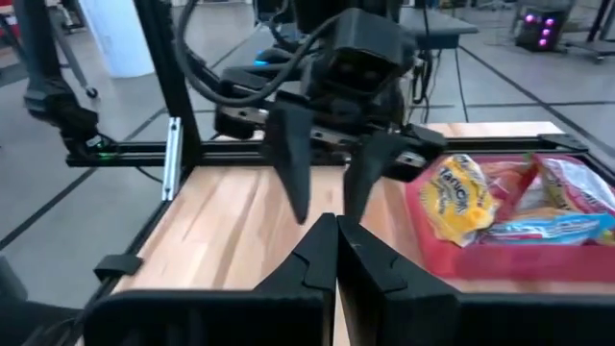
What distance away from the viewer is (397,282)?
0.06 metres

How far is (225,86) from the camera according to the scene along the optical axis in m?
0.22

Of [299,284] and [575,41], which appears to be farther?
[575,41]

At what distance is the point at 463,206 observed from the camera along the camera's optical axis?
331mm

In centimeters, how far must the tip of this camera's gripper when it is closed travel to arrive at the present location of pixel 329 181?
45.9

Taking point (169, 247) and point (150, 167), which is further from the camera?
point (150, 167)

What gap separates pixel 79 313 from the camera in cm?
37.0

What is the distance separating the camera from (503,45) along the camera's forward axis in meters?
4.51

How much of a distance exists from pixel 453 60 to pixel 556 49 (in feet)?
4.69

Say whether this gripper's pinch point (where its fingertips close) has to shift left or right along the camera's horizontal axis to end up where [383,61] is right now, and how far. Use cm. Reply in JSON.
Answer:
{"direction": "right", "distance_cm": 3.9}

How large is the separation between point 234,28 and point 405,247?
16.329 ft

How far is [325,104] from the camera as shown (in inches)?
9.42

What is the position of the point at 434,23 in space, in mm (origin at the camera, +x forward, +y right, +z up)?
(1015, 413, 495)

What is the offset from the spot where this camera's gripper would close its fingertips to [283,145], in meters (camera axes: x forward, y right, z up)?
(0.111, -0.027, 0.039)

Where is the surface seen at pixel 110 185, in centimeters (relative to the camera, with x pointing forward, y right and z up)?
(214.2, -135.5, -6.6)

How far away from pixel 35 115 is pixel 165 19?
0.32 metres

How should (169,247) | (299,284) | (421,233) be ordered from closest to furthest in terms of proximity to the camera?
1. (299,284)
2. (421,233)
3. (169,247)

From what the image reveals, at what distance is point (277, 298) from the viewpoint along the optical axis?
35mm

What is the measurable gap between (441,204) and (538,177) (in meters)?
0.14

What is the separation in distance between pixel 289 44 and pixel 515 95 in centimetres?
288.0

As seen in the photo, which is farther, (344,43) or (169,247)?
(169,247)

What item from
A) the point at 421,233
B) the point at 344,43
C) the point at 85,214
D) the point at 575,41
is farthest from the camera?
the point at 575,41

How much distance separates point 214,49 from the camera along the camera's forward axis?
12.667 feet

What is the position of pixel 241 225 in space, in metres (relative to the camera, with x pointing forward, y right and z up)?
(0.485, -0.103, -0.077)

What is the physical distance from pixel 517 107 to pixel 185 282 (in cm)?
327.9

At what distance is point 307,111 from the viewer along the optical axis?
21.9 cm

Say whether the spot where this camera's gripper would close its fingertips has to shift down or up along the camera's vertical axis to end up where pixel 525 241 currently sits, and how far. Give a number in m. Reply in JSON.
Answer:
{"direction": "down", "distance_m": 0.052}
